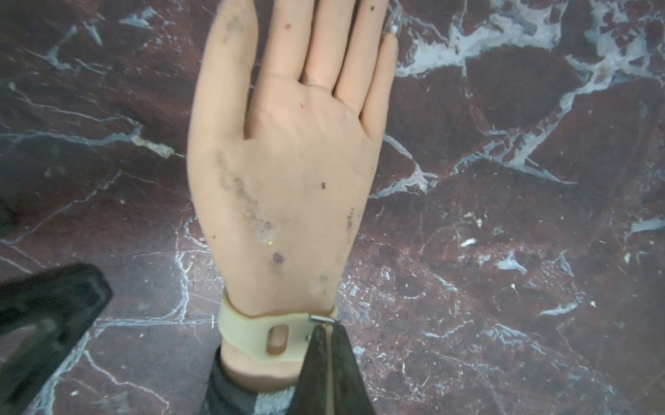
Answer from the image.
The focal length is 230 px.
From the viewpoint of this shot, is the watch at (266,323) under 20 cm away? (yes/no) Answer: Yes
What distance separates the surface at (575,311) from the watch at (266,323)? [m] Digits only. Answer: 0.235
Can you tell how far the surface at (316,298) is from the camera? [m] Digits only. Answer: 0.104
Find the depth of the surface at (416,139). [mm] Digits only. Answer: 141
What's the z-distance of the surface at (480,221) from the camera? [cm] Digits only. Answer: 15.6
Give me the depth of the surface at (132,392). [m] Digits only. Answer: 0.147
